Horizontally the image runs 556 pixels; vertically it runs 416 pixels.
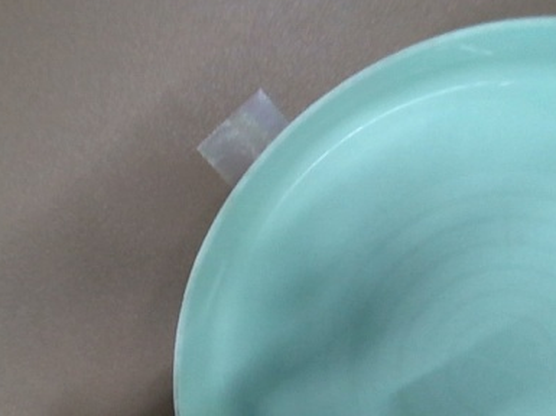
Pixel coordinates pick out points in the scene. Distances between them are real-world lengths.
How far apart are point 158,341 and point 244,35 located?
86 millimetres

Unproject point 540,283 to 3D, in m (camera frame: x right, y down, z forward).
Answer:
(0.070, 0.020, 0.151)

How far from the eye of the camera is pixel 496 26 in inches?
5.52

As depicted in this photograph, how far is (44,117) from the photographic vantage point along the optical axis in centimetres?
14.9

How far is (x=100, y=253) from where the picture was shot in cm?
15.2

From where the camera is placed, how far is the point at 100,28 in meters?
0.147

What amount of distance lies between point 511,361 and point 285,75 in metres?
0.098

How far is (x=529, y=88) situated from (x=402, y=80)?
33 mm

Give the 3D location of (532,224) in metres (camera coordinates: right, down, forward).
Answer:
(0.067, 0.005, 0.150)

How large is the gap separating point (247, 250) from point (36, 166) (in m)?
0.062

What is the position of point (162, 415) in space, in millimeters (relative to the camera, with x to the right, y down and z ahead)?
(-33, 60, 155)

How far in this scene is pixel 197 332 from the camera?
14.4cm

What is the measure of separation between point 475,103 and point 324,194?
0.044 meters

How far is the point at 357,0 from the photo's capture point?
0.149m

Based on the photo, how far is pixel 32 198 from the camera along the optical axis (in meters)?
0.150

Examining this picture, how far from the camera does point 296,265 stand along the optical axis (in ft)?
0.486

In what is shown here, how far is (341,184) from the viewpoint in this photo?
0.482 feet

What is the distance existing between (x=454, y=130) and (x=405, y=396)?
0.072 metres
